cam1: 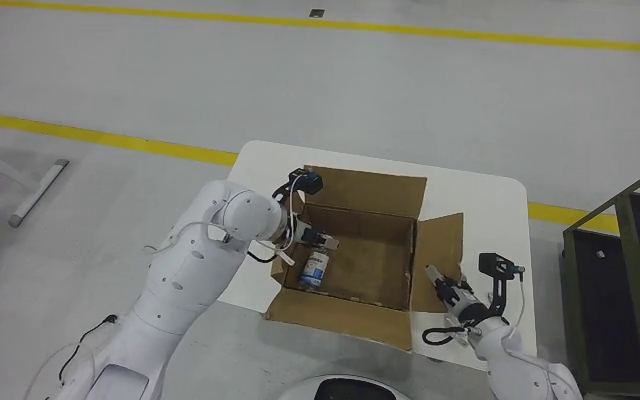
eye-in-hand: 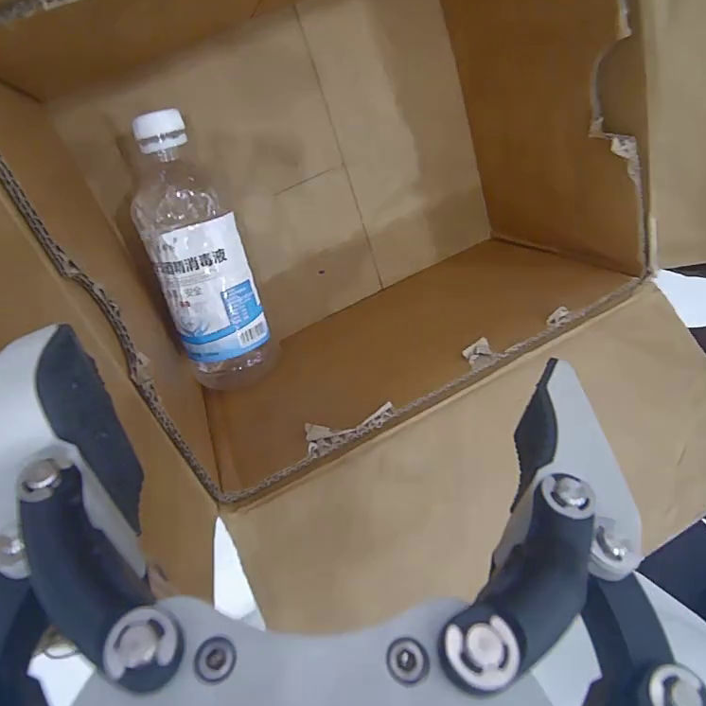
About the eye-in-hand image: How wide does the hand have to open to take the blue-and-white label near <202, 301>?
I'd say 56 millimeters.

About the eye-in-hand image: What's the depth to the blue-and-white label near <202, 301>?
The camera is 290 millimeters from the blue-and-white label near <202, 301>.

